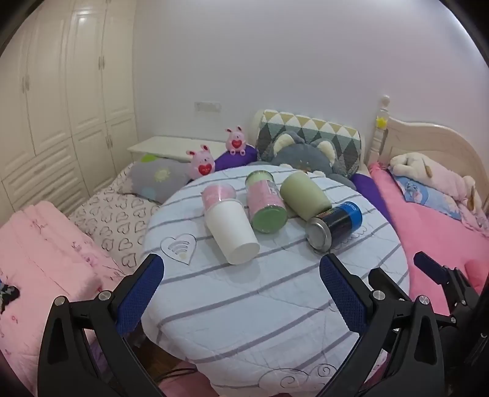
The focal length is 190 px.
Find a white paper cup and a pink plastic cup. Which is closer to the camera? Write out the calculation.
White paper cup: pixel (226, 219), depth ≈ 27.6 cm
Pink plastic cup: pixel (216, 193), depth ≈ 33.8 cm
Depths: 27.6 < 33.8
Answer: white paper cup
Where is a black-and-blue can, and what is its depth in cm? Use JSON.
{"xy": [328, 228], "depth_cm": 27.1}
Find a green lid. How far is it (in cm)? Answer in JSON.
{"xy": [270, 218], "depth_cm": 31.7}
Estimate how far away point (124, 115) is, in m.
1.506
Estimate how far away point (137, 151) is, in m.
1.342
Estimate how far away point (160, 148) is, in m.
1.351
